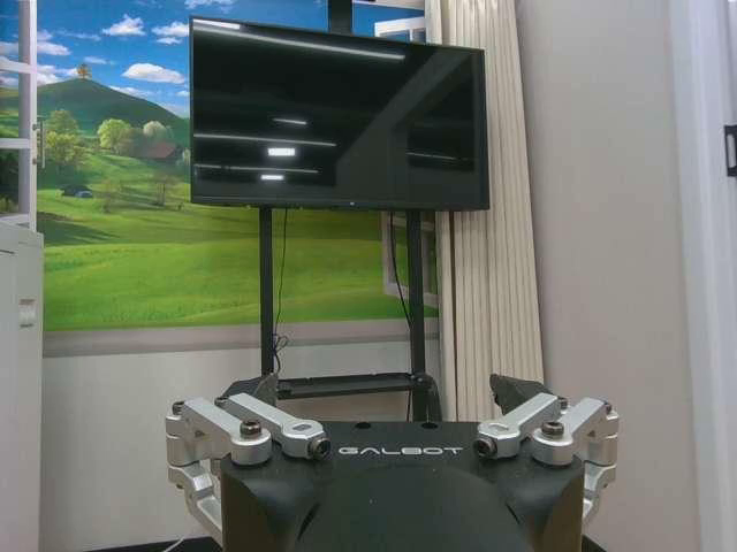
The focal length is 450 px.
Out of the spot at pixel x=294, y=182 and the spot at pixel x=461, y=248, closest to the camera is the spot at pixel x=294, y=182.
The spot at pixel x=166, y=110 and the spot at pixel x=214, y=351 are 2.8 feet apart.
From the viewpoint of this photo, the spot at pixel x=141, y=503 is 4.8 feet away.
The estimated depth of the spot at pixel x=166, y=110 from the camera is 5.0 feet.
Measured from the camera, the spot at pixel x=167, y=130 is 5.0 feet away.
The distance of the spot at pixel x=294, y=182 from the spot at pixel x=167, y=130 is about 1.8 feet.
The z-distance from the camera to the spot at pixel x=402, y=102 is 4.7 feet.
